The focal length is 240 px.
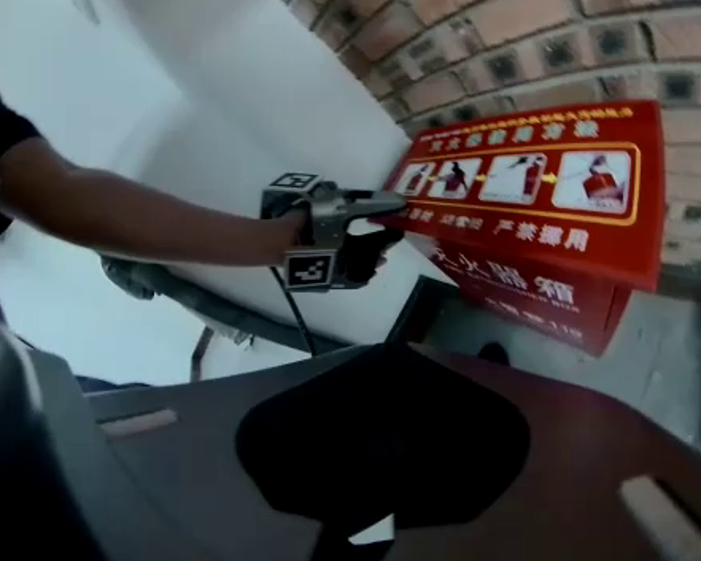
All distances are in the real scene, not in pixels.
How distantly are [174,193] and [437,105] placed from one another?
0.538 meters

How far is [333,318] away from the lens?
0.713m

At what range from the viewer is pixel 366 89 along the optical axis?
357 mm

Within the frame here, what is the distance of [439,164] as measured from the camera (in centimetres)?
29.5

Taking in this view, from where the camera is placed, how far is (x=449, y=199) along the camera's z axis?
26.1 cm

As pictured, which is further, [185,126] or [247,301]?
[247,301]

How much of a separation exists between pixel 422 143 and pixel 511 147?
177 mm

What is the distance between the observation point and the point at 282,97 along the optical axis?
0.332m

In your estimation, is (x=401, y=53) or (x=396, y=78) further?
(x=396, y=78)

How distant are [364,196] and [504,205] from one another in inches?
6.99

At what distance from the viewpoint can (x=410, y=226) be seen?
0.301 m

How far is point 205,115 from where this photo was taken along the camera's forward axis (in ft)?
1.131

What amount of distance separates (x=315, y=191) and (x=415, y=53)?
0.250 metres

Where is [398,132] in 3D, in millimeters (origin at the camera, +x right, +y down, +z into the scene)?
(91, -302, 420)

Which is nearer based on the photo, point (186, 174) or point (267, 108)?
point (267, 108)

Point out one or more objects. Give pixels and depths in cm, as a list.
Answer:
- red fire extinguisher box (557, 207): 15.2 cm

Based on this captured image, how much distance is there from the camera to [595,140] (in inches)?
4.81

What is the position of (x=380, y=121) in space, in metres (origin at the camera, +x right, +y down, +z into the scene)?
(0.050, -0.308, 0.395)
